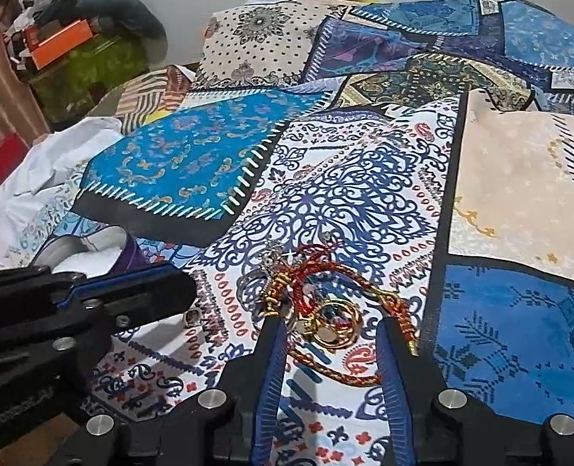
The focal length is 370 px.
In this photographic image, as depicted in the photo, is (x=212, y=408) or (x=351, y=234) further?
(x=351, y=234)

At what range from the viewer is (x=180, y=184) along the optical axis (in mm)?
338

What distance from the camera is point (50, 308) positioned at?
13.8 centimetres

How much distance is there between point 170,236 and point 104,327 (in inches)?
7.03

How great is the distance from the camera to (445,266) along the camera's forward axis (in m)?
0.16

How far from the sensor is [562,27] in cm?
46.9

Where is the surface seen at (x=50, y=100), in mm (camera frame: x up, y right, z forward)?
(636, -1167, 1464)

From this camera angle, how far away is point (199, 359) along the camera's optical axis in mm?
160

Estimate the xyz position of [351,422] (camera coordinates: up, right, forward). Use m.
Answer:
(-0.066, 0.021, 0.116)

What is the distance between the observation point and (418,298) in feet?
0.51

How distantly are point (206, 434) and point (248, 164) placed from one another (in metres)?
0.27

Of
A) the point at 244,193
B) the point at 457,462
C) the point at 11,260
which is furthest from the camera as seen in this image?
the point at 11,260

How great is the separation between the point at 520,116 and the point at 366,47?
15.39 inches

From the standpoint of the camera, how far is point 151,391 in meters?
0.15

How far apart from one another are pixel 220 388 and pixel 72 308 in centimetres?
7.3

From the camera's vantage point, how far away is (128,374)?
0.16 m

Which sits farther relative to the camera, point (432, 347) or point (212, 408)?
point (432, 347)
